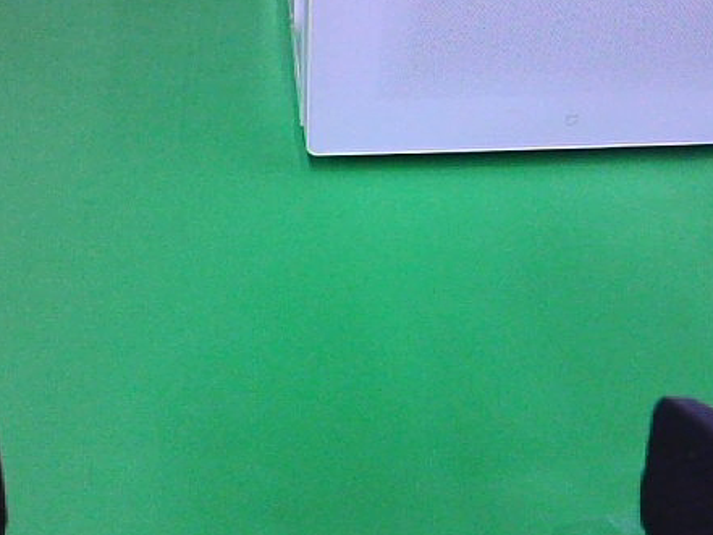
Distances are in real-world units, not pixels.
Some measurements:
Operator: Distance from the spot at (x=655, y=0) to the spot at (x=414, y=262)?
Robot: ~20.6 centimetres
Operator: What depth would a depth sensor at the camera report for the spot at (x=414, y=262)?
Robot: ~49.3 centimetres
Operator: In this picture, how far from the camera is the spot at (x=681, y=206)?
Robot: ~53.7 centimetres
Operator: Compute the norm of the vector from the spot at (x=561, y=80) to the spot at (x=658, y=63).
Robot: ~6.0 centimetres
